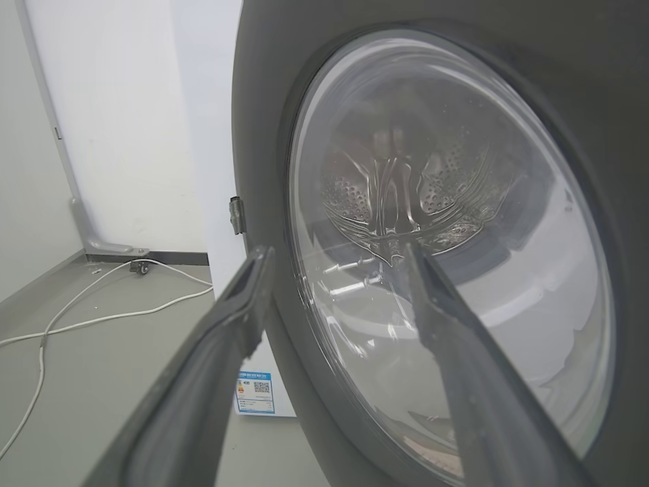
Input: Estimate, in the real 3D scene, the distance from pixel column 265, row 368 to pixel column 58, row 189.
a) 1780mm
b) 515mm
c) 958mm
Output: c
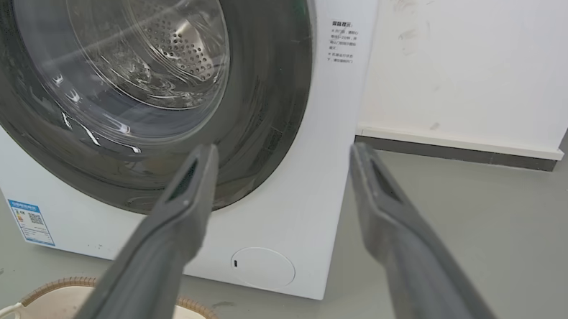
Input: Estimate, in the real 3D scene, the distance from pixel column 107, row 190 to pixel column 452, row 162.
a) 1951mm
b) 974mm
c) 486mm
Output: b
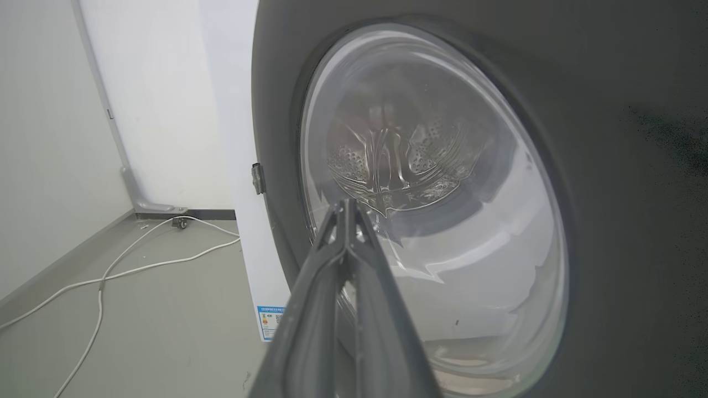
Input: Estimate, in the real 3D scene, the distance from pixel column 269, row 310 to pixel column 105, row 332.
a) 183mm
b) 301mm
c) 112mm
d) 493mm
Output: d
